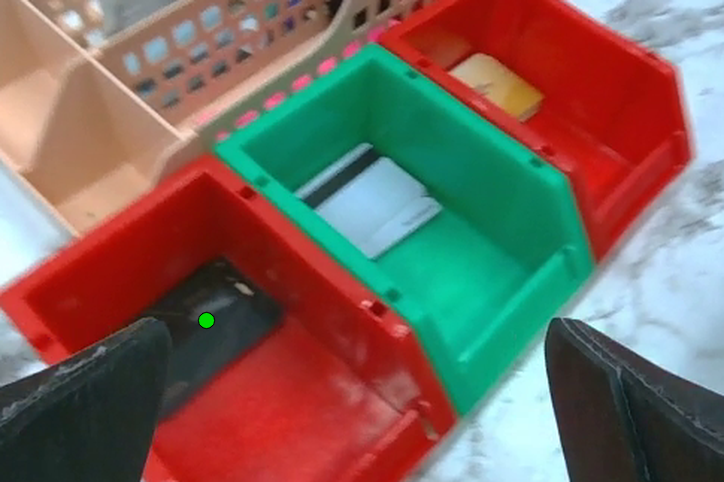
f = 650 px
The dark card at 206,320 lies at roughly 14.0 inches from the camera.
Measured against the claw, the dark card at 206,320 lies left.
